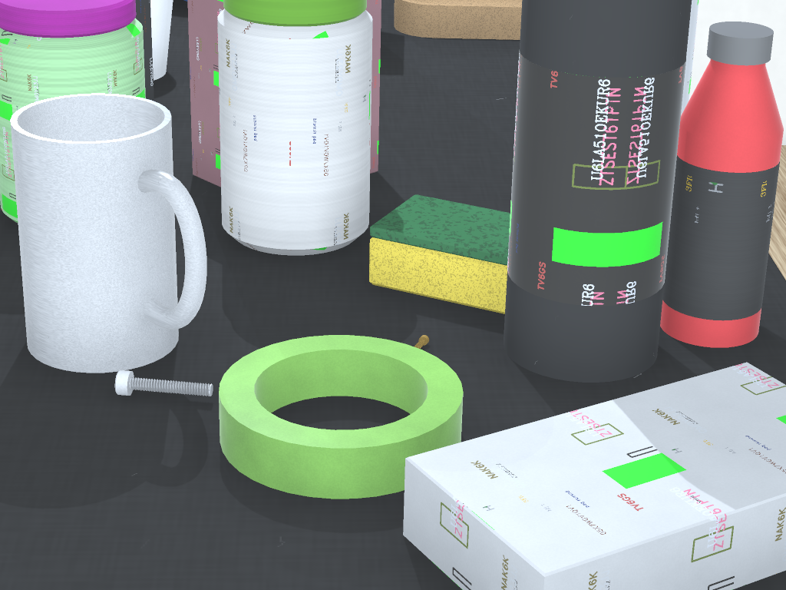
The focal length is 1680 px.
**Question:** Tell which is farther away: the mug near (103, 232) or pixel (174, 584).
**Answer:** The mug near (103, 232).

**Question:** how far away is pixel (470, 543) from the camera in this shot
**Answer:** 62.3 centimetres.

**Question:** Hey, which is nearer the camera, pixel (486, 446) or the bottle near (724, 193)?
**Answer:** Pixel (486, 446).

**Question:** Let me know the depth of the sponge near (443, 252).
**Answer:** 86.6 centimetres.

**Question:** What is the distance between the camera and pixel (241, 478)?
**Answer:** 70.8 centimetres.

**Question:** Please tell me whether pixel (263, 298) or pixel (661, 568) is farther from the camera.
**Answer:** Pixel (263, 298).

